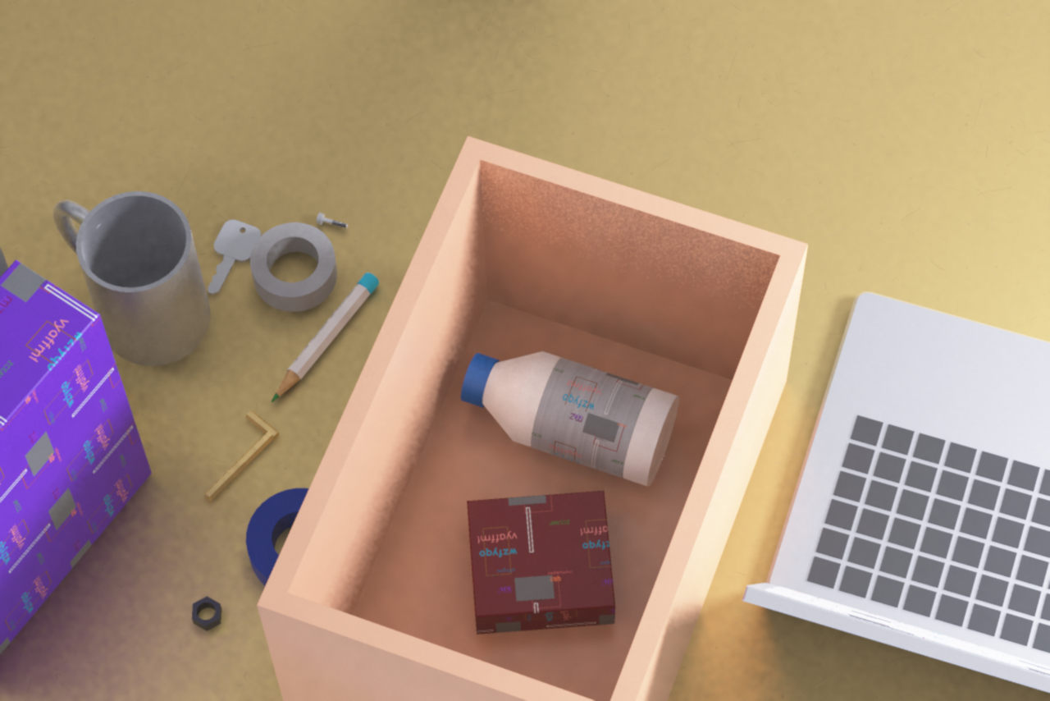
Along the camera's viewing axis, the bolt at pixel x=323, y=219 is 1.7 metres out.
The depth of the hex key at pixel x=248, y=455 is 1.6 metres.
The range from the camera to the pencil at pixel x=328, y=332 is 1.7 metres.
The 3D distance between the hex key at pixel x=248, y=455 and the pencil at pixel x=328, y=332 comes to 0.1 metres.
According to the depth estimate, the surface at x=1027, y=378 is 1.6 metres from the camera.
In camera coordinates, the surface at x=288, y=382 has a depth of 1.7 metres.
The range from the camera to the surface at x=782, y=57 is 1.8 metres.
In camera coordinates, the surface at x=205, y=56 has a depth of 1.8 metres.
